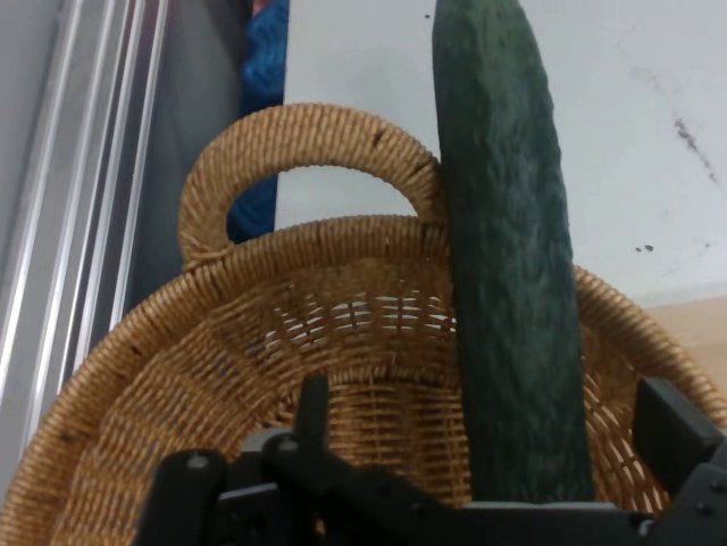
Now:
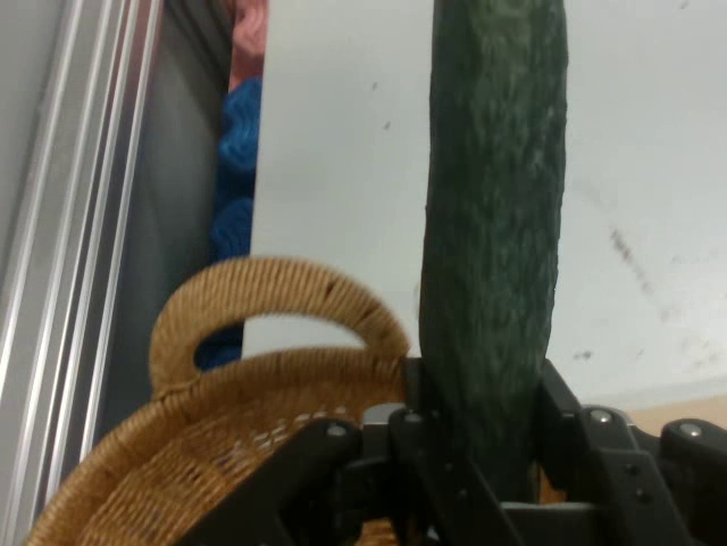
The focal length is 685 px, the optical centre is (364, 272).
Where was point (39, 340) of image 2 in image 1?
[59, 249]
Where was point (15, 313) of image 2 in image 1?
[34, 222]
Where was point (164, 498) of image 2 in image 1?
[193, 387]
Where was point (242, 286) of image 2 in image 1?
[281, 131]
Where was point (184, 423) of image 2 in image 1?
[216, 301]
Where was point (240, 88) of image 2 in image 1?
[264, 11]
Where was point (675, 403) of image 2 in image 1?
out of view
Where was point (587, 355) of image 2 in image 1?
[650, 248]
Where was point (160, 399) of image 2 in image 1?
[191, 271]
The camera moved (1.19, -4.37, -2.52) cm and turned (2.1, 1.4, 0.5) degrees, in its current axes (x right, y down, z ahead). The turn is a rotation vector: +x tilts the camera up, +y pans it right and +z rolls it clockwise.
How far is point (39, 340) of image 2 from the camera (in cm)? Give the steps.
Match in image 1: (59, 249)
Lens distortion: small
Without the rotation = (59, 249) rotated by (-2.1, -1.4, -0.5) degrees = (39, 277)
Parallax in y = 277 - 340 = -63 px
Pixels from centre = 277 - 272 = 5 px
Depth = (focal length * move down - pixels from centre * move ahead) / parallax = (685 * (-4.37) - 5 * (-2.52)) / (-63) = (-2993.45 - (-12.6)) / (-63) = -2980.85 / (-63) = 47.3 cm
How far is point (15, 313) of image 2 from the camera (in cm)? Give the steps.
Match in image 1: (34, 222)
Lens distortion: small
Without the rotation = (34, 222) rotated by (-2.1, -1.4, -0.5) degrees = (13, 250)
Parallax in y = 250 - 313 = -63 px
Pixels from centre = 250 - 272 = -22 px
Depth = (focal length * move down - pixels from centre * move ahead) / parallax = (685 * (-4.37) - (-22) * (-2.52)) / (-63) = (-2993.45 - 55.44) / (-63) = -3048.89 / (-63) = 48.4 cm
